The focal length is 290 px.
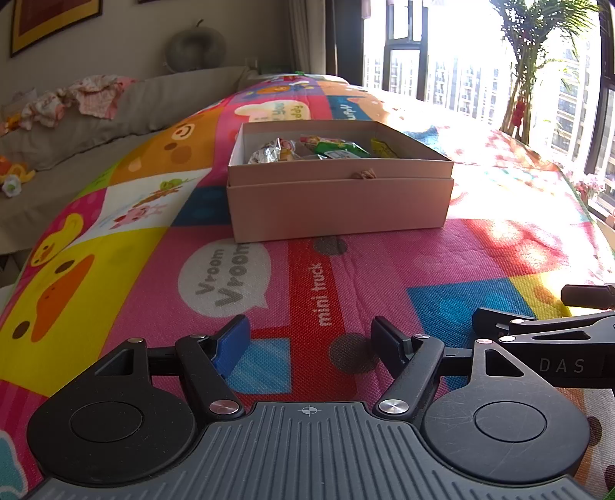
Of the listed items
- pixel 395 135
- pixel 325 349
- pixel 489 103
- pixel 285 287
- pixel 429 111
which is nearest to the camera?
pixel 325 349

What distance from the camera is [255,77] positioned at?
1.082 meters

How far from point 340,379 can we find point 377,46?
403.9 centimetres

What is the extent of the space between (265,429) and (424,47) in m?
3.372

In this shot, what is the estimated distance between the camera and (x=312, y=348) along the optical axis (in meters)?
0.154

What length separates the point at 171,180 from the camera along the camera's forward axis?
398mm

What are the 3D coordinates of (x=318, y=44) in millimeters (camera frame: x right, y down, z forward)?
(40, -905, 1006)

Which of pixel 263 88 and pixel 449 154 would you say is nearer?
pixel 449 154

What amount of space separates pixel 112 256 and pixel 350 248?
212mm

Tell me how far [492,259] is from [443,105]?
2948 millimetres

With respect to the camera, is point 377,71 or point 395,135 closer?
point 395,135

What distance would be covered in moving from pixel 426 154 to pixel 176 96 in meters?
1.302

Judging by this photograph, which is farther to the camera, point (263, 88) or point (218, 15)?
point (218, 15)

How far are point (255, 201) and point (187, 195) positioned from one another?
0.148 m

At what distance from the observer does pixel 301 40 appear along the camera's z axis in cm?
104.1

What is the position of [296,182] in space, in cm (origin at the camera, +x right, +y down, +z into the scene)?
(-1.0, -5.4, 21.4)

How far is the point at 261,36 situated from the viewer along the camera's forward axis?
1223mm

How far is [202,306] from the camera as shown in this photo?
0.177m

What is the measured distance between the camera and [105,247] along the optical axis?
23.0 centimetres

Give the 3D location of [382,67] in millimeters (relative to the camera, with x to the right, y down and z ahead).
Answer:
(936, -2367, 3030)

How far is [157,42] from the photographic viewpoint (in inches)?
41.08

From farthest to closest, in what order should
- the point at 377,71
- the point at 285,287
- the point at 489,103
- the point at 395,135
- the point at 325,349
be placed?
1. the point at 377,71
2. the point at 489,103
3. the point at 395,135
4. the point at 285,287
5. the point at 325,349

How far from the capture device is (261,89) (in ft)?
1.957
